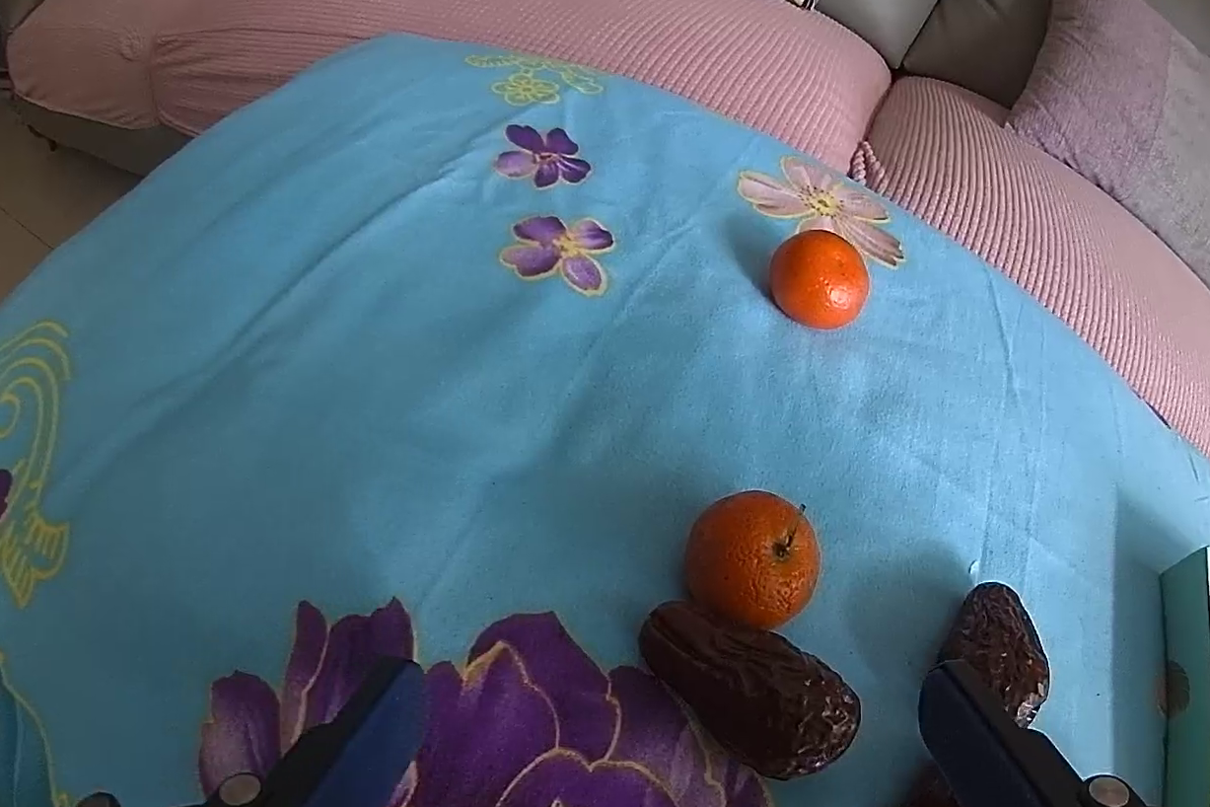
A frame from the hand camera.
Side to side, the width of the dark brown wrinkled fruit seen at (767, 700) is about 1 in.
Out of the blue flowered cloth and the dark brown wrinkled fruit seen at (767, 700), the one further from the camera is the blue flowered cloth.
